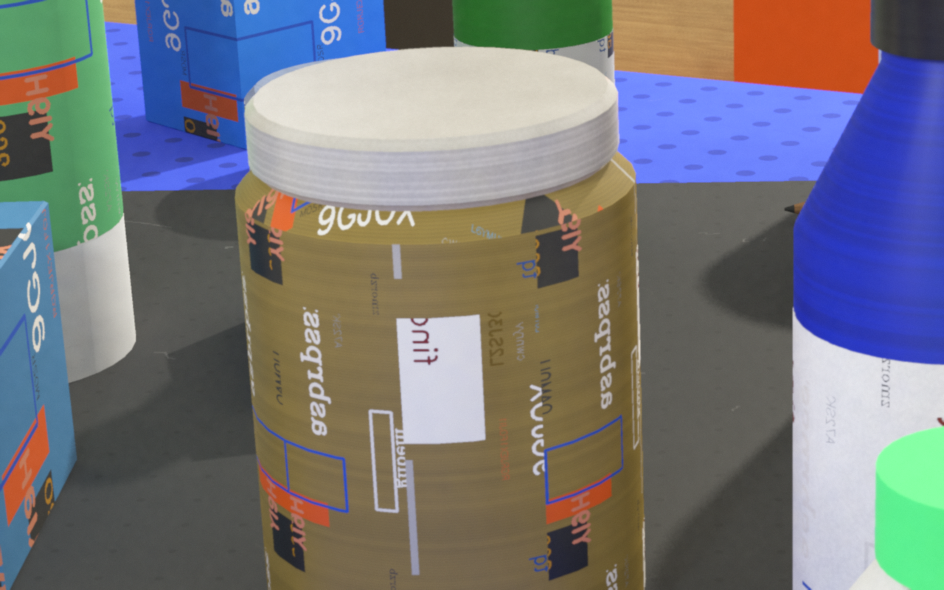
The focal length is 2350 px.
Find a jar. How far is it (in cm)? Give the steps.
Pixel: (444, 324)
Opposite edges: (245, 325), (638, 316)
Size in the image = sqrt((638 - 245)^2 + (325 - 316)^2) = 393 px
Physical size ≈ 8.3 cm
Depth = focal length * physical size / size in the image = 2350 * 8.3 / 393 = 49.6 cm
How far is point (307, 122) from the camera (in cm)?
47.5
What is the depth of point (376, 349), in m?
0.47
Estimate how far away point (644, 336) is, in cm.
69.4
